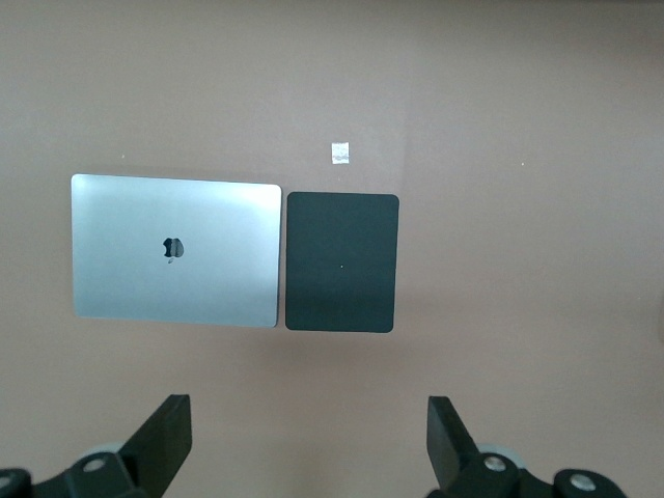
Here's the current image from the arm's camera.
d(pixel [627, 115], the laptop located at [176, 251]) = 68 centimetres
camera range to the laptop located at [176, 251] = 59 centimetres
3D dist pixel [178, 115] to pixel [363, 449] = 58 centimetres
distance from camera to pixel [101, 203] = 58 centimetres
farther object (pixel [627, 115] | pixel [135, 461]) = Pixel [627, 115]
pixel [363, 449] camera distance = 63 centimetres
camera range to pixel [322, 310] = 60 centimetres
